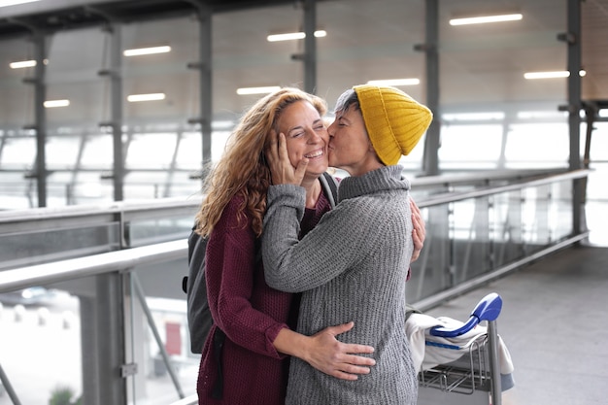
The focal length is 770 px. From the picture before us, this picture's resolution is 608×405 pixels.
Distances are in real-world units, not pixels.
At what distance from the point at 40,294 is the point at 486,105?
28.2 ft

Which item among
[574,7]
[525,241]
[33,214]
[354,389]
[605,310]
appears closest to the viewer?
[354,389]

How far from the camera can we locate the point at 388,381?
160cm

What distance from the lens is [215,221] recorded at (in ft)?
5.27

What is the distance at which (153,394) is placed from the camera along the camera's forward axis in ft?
10.5

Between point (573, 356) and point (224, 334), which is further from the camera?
point (573, 356)

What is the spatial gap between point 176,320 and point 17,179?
35.8 feet

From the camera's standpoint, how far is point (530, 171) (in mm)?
10375

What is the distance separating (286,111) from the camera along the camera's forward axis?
166 centimetres

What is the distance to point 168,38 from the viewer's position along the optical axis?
12.5m

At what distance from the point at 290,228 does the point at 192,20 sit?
1119 cm

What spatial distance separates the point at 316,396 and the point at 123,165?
456 inches

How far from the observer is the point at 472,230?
22.9 ft

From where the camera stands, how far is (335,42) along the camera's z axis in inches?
448

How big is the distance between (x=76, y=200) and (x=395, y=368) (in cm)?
1214

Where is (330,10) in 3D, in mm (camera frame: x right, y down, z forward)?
(397, -2856, 11438)

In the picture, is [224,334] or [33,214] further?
[33,214]

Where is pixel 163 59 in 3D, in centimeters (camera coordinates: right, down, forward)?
(-228, -232, 1251)

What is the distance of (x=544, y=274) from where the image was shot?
741cm

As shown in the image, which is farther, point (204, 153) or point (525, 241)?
point (204, 153)

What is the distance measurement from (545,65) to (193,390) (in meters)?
7.94

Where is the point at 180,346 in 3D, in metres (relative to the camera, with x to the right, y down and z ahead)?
(-0.66, 0.77, 4.11)

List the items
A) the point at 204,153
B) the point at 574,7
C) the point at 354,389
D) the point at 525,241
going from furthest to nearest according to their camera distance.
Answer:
the point at 204,153 → the point at 574,7 → the point at 525,241 → the point at 354,389
